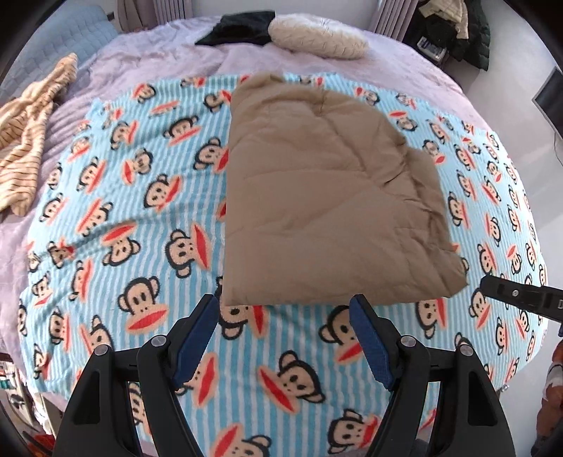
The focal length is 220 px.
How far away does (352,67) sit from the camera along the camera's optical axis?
507mm

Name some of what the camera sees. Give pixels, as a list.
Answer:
- bed [105, 63]

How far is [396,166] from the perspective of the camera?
229 millimetres

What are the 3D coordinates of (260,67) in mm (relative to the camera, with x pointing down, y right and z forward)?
(-485, -64, 465)

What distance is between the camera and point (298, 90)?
251mm

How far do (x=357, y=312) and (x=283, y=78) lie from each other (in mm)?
341

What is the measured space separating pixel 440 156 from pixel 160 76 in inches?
32.55

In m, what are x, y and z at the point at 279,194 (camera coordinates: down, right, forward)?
(-0.044, -0.004, 0.205)

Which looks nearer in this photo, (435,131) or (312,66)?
(435,131)

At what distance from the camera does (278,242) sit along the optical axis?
0.631ft

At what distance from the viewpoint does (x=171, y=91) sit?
1.237 ft

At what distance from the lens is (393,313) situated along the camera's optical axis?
0.261 metres

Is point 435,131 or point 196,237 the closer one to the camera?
point 196,237

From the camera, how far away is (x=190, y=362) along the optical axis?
2.79 inches

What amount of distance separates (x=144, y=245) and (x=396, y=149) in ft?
1.238

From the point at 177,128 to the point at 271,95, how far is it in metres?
0.226

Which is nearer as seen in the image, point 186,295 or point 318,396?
point 318,396

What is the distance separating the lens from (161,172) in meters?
0.320
